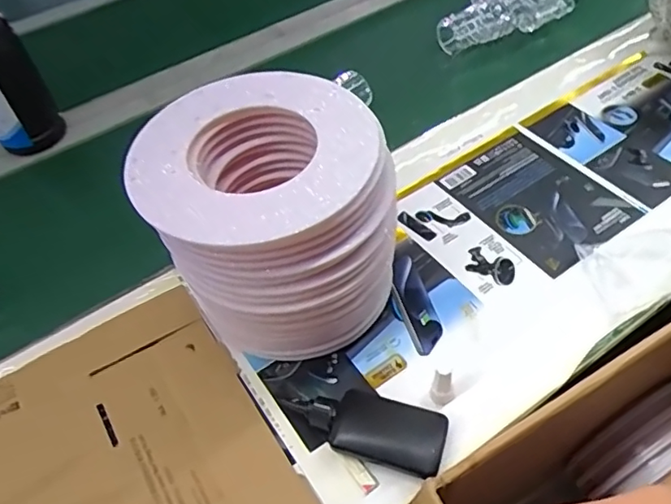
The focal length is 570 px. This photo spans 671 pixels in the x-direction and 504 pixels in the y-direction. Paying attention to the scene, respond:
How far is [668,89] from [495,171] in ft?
0.91

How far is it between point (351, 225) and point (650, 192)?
1.341ft

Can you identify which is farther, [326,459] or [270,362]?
[270,362]

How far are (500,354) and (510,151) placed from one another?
28.5 cm

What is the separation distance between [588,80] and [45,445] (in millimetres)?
768

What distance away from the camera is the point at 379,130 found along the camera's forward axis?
0.43m

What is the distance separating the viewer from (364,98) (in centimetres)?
75.6

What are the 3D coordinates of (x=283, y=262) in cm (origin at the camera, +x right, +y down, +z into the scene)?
(-3.7, 0.7, 40.0)

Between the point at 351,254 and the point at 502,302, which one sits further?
the point at 502,302

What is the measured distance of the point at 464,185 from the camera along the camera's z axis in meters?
0.67

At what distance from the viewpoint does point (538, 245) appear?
1.967 ft

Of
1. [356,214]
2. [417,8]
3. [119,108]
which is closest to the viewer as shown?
[356,214]

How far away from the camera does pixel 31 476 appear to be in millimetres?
430

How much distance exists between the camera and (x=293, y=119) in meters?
0.47

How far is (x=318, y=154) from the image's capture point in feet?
1.39

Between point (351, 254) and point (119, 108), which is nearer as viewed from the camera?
point (351, 254)

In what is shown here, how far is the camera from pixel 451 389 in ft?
1.61

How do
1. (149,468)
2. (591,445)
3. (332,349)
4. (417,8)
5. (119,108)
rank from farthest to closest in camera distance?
(417,8)
(119,108)
(591,445)
(332,349)
(149,468)

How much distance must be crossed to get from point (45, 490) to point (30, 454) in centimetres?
3.0

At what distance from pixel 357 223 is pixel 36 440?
300 millimetres

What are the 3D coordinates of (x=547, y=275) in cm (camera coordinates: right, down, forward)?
(21.5, 2.3, 57.4)

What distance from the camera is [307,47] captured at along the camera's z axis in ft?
3.00

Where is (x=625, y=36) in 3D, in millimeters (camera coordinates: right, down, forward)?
(410, -305, 802)
